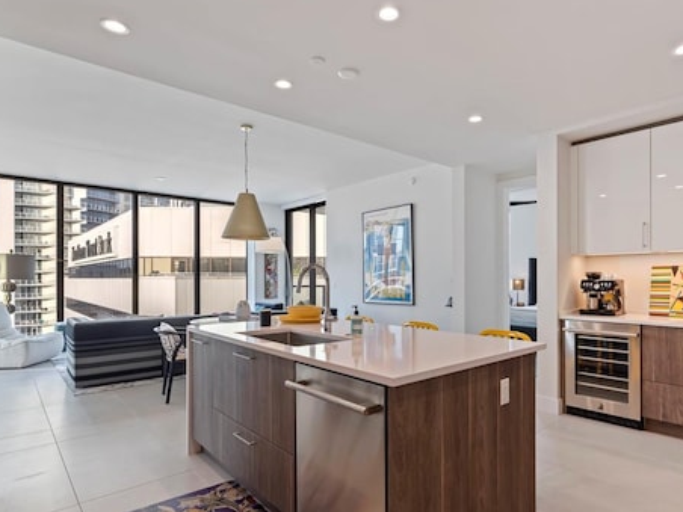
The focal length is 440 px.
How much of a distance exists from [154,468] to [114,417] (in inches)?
51.4

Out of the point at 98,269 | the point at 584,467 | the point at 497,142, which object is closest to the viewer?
the point at 584,467

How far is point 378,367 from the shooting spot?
1.61 metres

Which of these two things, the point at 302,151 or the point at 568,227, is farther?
the point at 302,151

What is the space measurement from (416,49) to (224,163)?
3877mm

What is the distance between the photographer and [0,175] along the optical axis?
22.3 ft

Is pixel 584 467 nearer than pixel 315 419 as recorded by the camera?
No

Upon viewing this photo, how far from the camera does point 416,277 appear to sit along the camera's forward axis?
5921 millimetres

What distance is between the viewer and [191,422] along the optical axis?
10.2 feet

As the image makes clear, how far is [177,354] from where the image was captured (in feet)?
15.3

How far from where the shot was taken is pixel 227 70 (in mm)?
2945

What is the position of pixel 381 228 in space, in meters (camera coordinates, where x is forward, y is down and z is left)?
(6.45, -0.39, -0.61)

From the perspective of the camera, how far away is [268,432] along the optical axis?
7.20ft

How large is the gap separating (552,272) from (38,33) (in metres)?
4.00

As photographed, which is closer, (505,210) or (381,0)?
(381,0)

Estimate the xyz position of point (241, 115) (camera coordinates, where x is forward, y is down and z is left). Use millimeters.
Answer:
(4205, -1287, 906)

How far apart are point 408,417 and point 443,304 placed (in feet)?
13.6

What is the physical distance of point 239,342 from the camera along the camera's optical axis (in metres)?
2.45

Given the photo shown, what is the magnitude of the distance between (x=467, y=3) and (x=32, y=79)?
10.7 feet

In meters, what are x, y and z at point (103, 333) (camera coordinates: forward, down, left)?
(4.94, 0.85, 2.56)

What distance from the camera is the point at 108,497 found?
2.50 meters

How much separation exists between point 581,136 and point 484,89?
1393 mm

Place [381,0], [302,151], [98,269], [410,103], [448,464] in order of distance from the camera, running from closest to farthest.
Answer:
1. [448,464]
2. [381,0]
3. [410,103]
4. [302,151]
5. [98,269]
